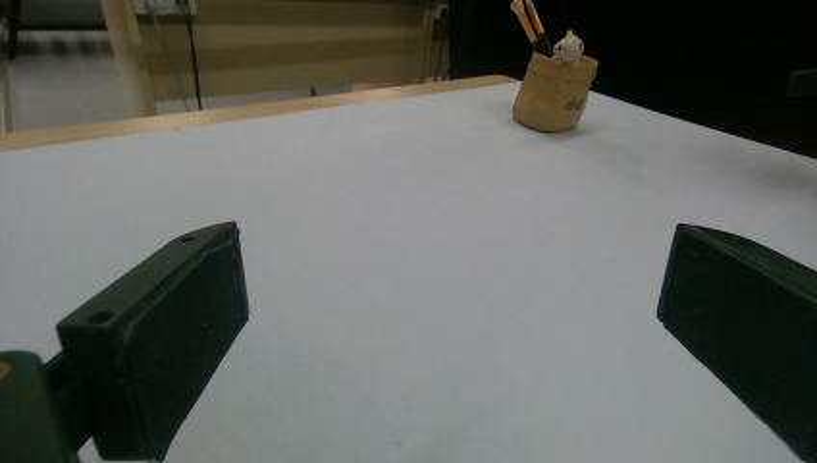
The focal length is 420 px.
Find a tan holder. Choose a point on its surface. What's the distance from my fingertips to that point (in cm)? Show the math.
Where the fingertips would meet: at (446, 255), depth ≈ 11.2 cm
Tan holder: at (553, 91), depth ≈ 45.3 cm
Forward = object depth - fingertip depth = 45.3 - 11.2 = 34.1 cm
Right of the fingertips ≈ 15.0 cm
Down from the fingertips ≈ -15.8 cm
Distance = sqrt(forward^2 + right^2 + down^2) = sqrt(34.1^2 + 15.0^2 + (-15.8)^2) = 40.5 cm
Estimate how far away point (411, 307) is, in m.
0.221
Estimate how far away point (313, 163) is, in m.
0.349
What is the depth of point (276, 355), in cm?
18.7
